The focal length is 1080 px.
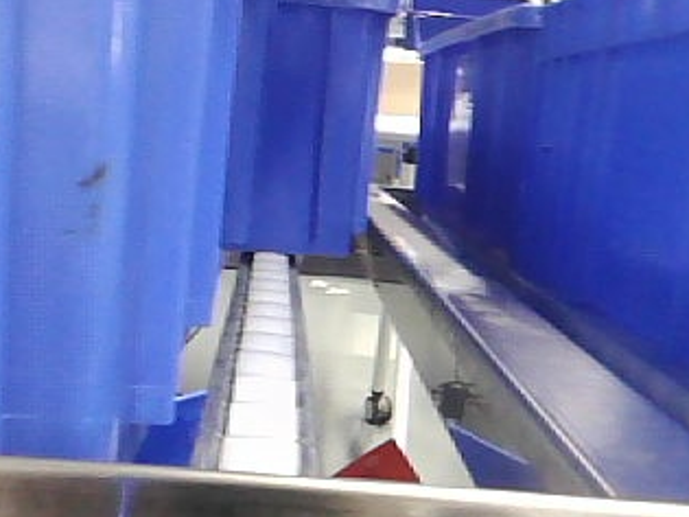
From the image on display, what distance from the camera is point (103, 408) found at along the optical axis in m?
0.242

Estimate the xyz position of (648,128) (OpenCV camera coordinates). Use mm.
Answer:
(130, -56, 474)

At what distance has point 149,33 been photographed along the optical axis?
0.822 ft

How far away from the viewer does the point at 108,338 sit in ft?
0.789

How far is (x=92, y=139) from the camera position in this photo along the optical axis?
0.226 meters

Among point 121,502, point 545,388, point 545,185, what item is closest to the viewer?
point 121,502

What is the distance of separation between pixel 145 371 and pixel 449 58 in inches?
26.15

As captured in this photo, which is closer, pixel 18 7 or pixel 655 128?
pixel 18 7

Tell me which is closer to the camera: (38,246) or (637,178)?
(38,246)

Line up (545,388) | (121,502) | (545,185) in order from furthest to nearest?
(545,185) → (545,388) → (121,502)

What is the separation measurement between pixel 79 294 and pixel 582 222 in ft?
1.217

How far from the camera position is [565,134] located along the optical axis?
59.7 centimetres

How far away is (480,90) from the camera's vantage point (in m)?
0.770

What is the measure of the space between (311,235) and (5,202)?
52.7cm

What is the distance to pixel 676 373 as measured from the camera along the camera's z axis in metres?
0.418

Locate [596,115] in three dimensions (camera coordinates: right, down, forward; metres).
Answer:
(0.125, -0.071, 0.548)

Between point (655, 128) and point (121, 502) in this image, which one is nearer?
point (121, 502)

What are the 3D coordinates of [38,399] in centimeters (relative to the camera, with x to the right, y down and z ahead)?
(-6.7, 3.1, 23.1)

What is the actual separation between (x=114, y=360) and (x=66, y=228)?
3.6 cm

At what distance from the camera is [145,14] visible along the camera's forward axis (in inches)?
9.47

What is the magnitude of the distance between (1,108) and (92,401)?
68mm

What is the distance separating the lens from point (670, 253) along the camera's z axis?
0.441 metres
